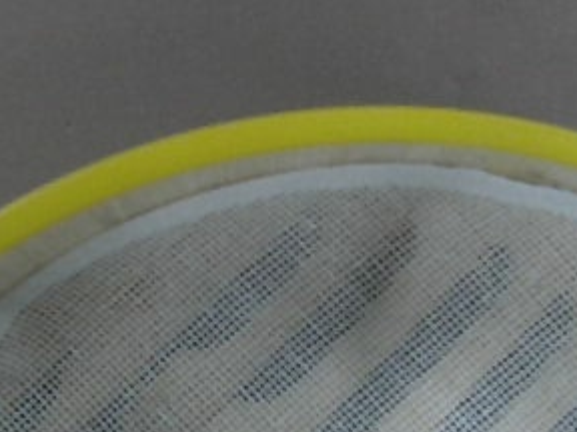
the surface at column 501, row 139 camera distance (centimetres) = 14.2
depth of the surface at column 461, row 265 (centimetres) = 16.7
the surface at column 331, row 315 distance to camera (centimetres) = 16.8
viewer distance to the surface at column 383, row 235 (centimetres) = 16.5
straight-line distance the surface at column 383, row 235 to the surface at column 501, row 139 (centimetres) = 3.1
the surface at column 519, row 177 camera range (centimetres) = 15.3
